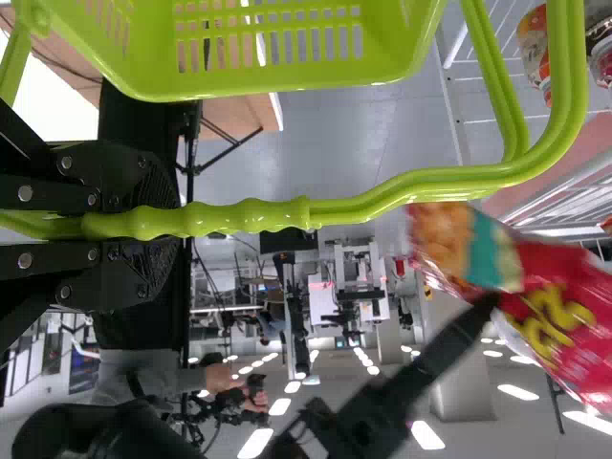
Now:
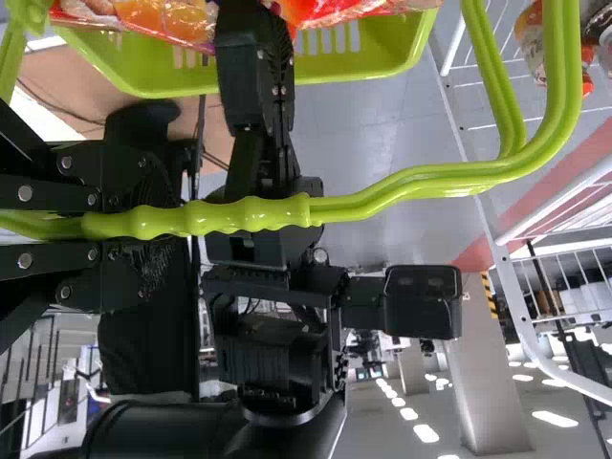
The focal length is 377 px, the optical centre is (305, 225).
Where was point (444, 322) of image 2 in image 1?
moved
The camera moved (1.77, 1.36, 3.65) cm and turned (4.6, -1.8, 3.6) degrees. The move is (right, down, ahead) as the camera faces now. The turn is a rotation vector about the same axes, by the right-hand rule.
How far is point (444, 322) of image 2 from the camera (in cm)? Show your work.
Same point in image 1: it moved, so can't triangulate
Depth ≈ 23.8 cm
